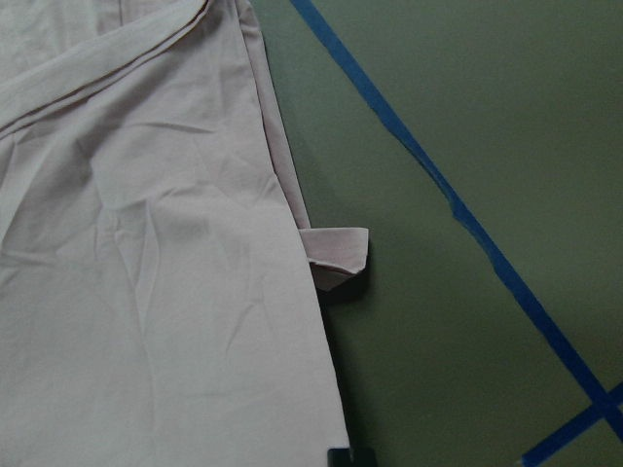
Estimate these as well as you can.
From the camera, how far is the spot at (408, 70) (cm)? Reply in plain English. Measured from the camera, the spot at (408, 70) is 26.8 centimetres away.
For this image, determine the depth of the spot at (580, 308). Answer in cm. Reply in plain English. The spot at (580, 308) appears at a camera distance of 26.3 centimetres.
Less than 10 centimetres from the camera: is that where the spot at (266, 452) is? no
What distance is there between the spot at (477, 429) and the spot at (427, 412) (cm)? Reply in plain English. The 3D distance between the spot at (477, 429) and the spot at (427, 412) comes to 3.1 centimetres.
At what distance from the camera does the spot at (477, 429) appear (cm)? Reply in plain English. From the lens, the spot at (477, 429) is about 26.4 centimetres away.
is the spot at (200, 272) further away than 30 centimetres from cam no
